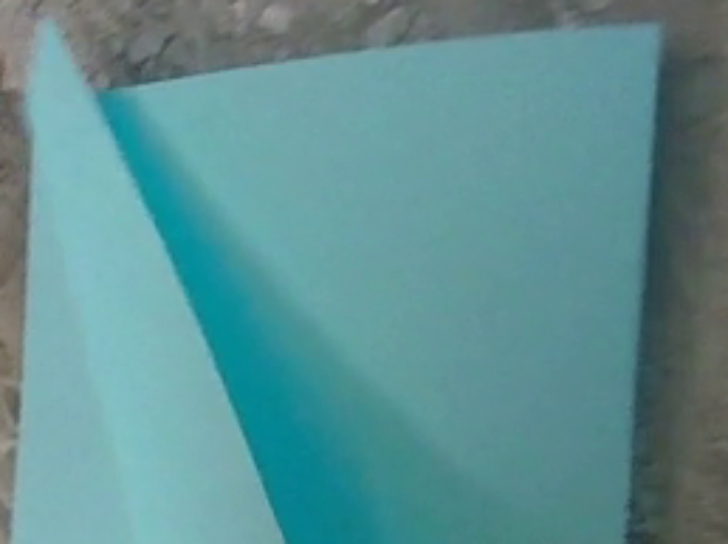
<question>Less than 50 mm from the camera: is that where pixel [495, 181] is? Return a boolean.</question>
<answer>False</answer>
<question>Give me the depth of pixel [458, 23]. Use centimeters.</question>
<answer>Approximately 11.3 cm.</answer>
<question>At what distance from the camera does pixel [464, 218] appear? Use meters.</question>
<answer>Roughly 0.108 m.</answer>
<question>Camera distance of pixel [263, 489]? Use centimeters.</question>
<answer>That's 12.0 cm.</answer>
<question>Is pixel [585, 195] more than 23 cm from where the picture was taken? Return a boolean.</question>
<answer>False</answer>
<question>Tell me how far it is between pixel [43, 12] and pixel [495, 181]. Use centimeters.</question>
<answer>Just about 8.1 cm.</answer>
